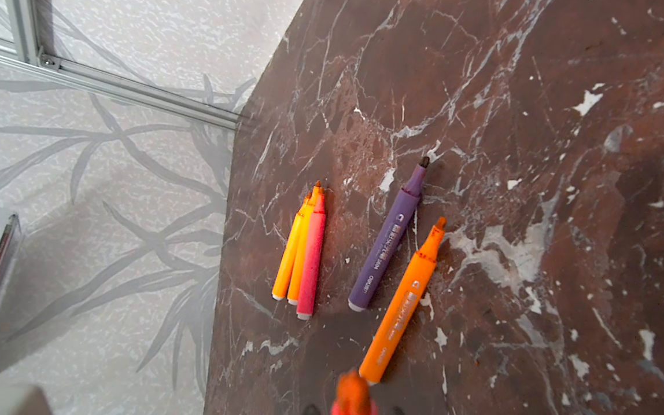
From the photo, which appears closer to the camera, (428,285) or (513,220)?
(513,220)

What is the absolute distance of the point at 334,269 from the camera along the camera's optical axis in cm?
36.6

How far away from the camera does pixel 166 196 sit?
832 mm

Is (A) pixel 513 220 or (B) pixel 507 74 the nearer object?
(A) pixel 513 220

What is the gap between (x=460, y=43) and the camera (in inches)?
10.41

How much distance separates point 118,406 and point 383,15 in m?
0.717

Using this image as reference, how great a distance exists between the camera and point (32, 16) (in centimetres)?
66.8

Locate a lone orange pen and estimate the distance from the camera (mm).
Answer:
(401, 308), 253 mm

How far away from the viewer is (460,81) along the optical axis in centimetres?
25.7

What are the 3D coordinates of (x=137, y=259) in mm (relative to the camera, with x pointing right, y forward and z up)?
(-372, 771, -93)

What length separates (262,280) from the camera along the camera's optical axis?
53.7cm

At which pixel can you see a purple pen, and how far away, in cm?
(386, 247), 28.3 cm

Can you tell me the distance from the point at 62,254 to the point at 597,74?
0.819 m

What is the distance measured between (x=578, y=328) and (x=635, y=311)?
0.024 m

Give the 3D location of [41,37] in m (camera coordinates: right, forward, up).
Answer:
(-0.529, 0.732, 0.292)

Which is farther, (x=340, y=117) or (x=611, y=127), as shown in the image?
(x=340, y=117)

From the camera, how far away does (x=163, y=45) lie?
29.58 inches

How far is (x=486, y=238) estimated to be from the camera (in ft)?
0.710

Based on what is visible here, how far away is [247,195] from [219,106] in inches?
12.76
